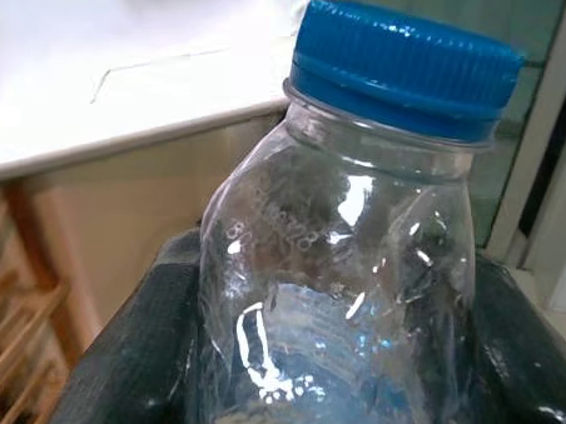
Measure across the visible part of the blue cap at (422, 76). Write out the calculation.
True span ≈ 3.0 cm
Endpoints: (295, 41), (509, 100)
Span in the image = √((509 − 295)² + (100 − 41)²) = 222 px
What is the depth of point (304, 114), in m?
0.072
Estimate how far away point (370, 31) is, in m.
0.063
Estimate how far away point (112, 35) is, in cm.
42.1
